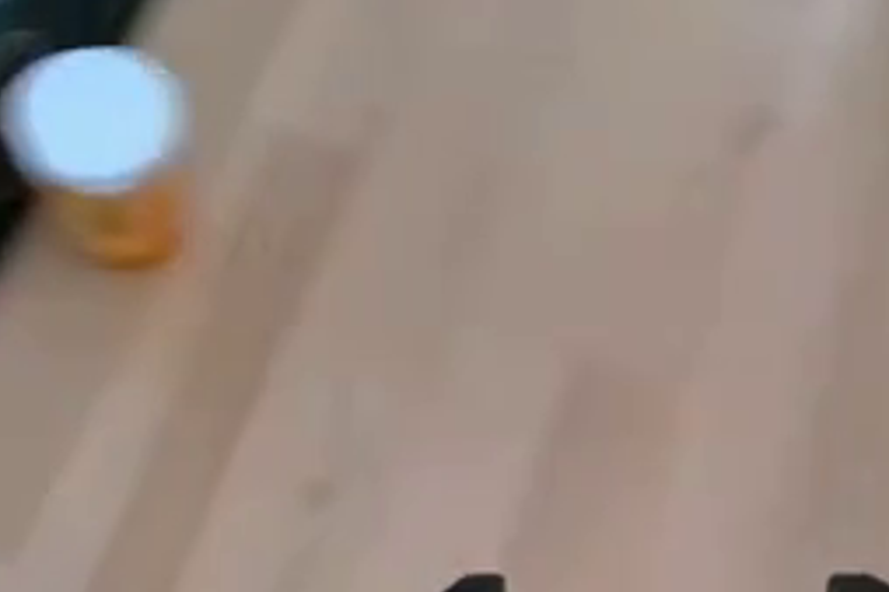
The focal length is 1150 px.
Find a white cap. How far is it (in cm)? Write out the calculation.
Position in the image: (99, 99)
Opposite edges: (1, 119), (187, 119)
Span in pixels = 187 - 1 = 186 px
True span: about 5.2 cm
Depth = focal length * true span / span in pixels = 1150 * 5.2 / 186 = 32.2 cm
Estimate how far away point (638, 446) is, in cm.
40.7
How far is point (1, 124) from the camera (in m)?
0.356
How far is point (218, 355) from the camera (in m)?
0.386
